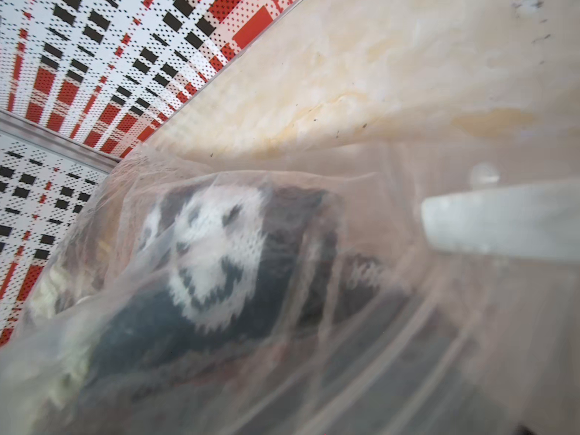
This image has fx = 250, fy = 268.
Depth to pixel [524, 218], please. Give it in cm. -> About 9.5 cm from the camera.
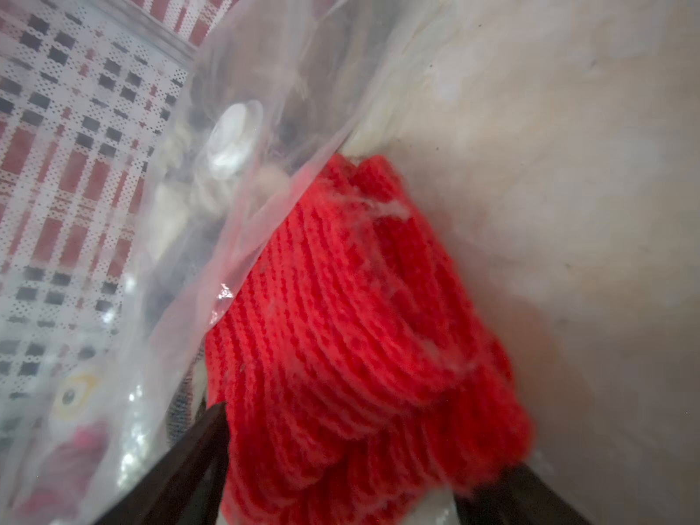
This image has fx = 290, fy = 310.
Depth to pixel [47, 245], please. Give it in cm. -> About 46.0 cm from the camera.
